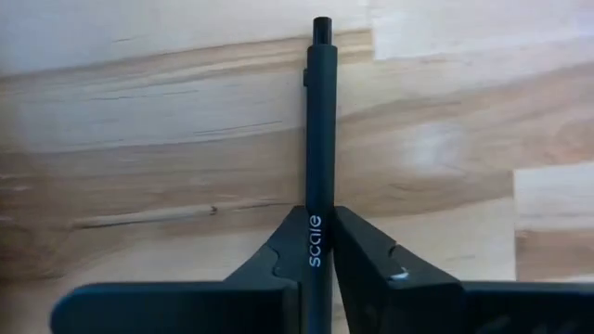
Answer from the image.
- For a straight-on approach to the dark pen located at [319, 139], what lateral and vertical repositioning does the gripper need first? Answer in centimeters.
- left by 0.3 cm / up by 3.1 cm
